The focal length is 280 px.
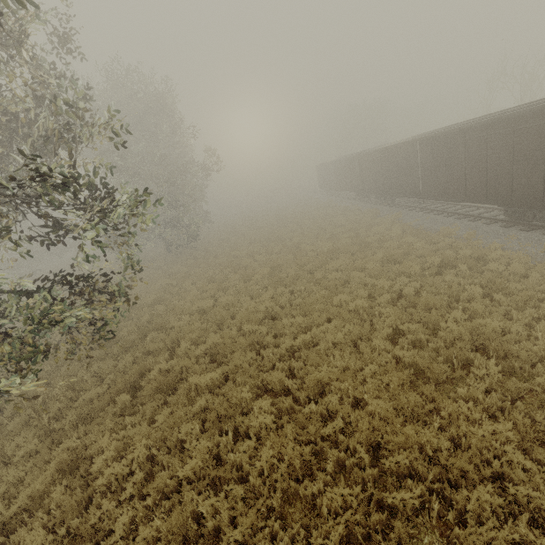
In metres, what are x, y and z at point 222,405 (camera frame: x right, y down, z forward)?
(-1.23, 3.29, 7.02)

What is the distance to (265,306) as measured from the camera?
12.1 metres

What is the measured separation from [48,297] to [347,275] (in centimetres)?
1082

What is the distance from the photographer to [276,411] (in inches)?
258

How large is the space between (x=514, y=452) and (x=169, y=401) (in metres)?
7.48

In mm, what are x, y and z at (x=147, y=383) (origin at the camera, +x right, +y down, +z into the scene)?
(-3733, 3309, 8467)

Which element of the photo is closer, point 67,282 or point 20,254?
point 20,254

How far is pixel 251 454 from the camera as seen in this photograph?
5683mm

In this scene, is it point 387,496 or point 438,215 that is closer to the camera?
point 387,496

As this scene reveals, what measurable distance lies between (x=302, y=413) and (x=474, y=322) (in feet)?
16.2

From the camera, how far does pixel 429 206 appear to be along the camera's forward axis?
20.6 meters

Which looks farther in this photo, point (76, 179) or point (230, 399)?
point (230, 399)

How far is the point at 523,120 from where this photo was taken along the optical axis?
10.6 metres

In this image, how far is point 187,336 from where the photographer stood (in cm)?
1016

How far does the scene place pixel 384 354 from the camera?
740cm

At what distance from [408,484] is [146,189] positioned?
23.5 ft

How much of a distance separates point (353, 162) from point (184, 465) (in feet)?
94.4

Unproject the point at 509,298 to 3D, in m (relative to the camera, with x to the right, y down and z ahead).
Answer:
(7.02, 0.77, 8.39)

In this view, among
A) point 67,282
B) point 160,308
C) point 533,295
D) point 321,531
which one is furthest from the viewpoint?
point 160,308

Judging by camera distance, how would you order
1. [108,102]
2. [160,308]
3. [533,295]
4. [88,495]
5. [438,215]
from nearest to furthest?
[88,495] < [533,295] < [160,308] < [438,215] < [108,102]

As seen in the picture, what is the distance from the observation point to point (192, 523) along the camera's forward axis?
15.7ft

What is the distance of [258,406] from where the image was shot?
6729 mm
